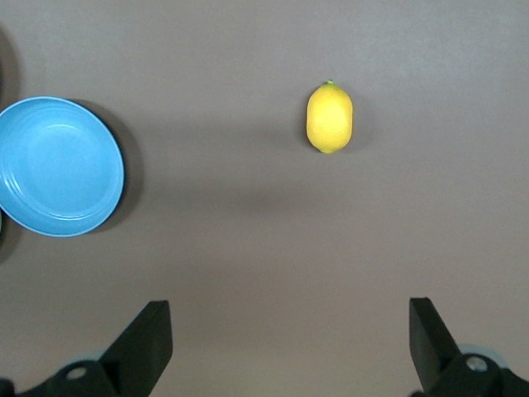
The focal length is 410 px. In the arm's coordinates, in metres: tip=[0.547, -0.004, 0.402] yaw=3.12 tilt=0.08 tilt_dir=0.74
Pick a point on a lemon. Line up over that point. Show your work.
Lemon: pixel (330, 105)
Going straight down, the gripper lands at: (322, 155)
Gap right in the image ~ 0.012 m
Gap up in the image ~ 0.064 m
Image right, in the arm's axes = (cos(yaw), sin(yaw)) = (cos(3.12), sin(3.12)) = (-1.000, 0.022)
Image up, in the arm's axes = (-sin(yaw), cos(yaw)) = (-0.022, -1.000)
Move = gap right * image right + gap up * image up = 0.012 * (-1.000, 0.022) + 0.064 * (-0.022, -1.000) = (-0.013, -0.064) m
Goal = tip + move = (0.547, -0.004) + (-0.013, -0.064) = (0.534, -0.068) m
Length of the move = sqrt((-0.013)**2 + (-0.064)**2) = 0.065 m
Lined up before moving (within 0.02 m)? 0.065 >= 0.02, so no
